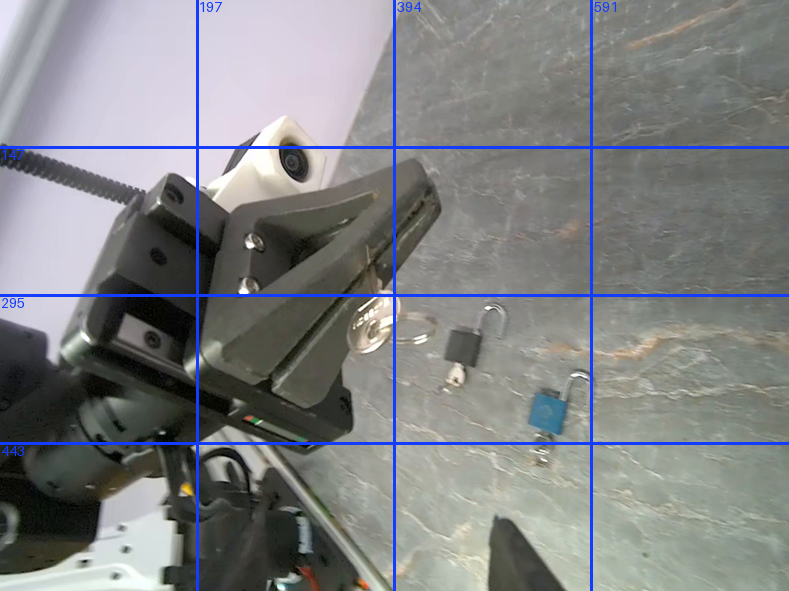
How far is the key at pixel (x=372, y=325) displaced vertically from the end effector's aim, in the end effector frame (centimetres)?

2.7 cm up.

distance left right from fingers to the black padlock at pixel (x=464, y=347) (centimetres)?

8.8 cm right.

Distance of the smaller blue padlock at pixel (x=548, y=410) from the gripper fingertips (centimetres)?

~27.4 cm.

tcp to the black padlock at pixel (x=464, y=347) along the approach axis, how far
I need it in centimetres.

~28.0 cm.

